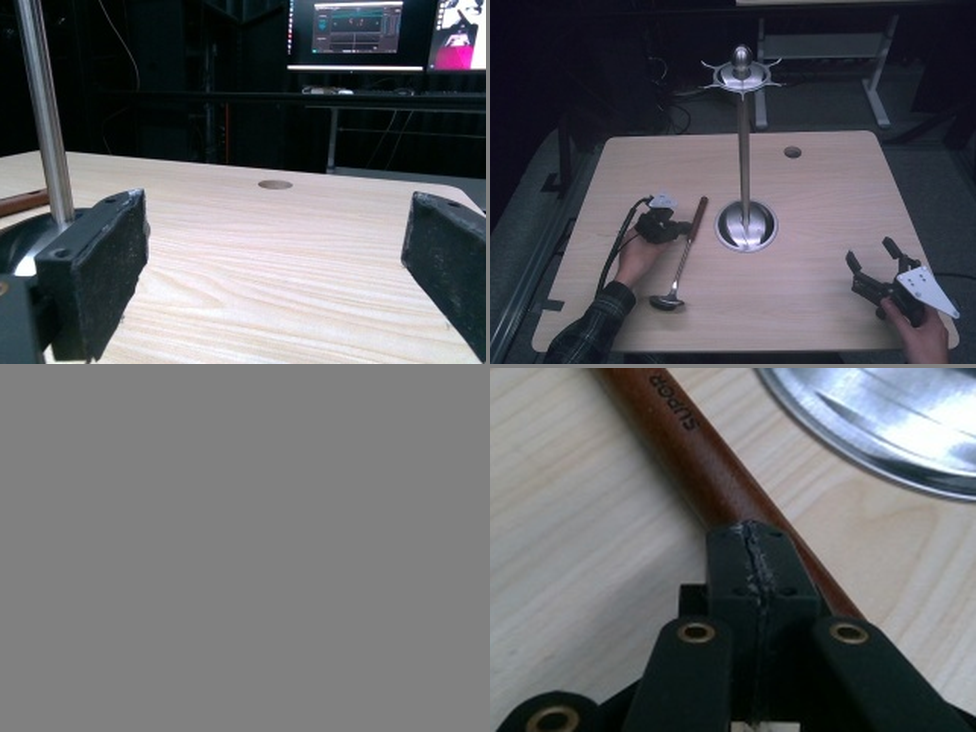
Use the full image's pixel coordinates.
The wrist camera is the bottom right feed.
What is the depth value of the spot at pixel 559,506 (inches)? roughly 5 inches
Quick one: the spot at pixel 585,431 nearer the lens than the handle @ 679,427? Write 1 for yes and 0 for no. 0
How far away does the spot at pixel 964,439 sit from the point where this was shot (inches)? roughly 6 inches
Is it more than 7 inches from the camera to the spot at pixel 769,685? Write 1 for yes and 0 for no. 0
